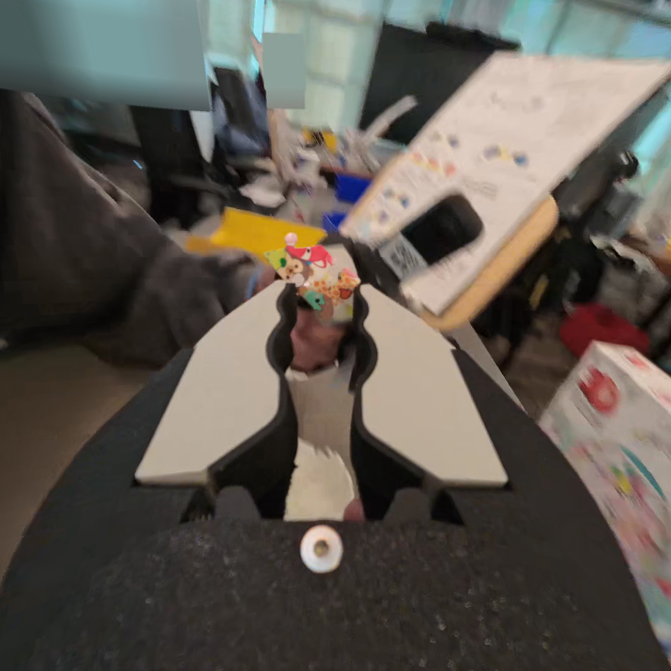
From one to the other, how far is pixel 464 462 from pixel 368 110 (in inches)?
162.41

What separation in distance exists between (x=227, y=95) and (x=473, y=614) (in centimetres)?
220.7

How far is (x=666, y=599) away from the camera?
0.920 feet

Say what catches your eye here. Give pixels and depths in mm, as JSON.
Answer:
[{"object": "colourful box", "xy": [642, 457], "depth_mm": 310}]

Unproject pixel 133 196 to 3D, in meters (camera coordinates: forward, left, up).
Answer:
(3.114, 1.949, 1.351)

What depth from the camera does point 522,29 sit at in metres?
4.005

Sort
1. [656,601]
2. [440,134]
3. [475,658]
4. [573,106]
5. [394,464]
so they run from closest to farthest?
[475,658] < [394,464] < [656,601] < [573,106] < [440,134]

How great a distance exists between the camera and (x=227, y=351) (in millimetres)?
91

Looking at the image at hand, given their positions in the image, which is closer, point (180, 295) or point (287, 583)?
point (287, 583)

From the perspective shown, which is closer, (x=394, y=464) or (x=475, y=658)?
(x=475, y=658)

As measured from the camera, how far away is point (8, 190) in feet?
1.027

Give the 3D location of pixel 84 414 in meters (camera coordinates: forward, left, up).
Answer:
(0.375, 0.281, -0.086)

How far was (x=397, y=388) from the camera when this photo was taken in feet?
0.271

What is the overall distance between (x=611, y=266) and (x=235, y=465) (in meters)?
3.247

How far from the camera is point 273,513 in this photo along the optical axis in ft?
0.981

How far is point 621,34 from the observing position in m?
3.982

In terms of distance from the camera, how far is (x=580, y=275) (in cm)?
270.2

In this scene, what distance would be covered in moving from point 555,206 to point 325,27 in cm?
531.9
